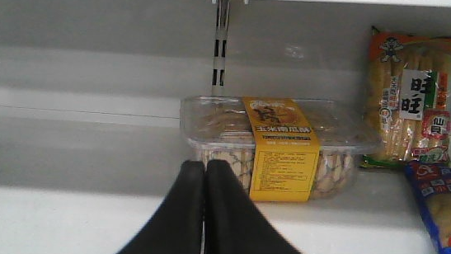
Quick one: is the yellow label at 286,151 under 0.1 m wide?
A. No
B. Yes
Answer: B.
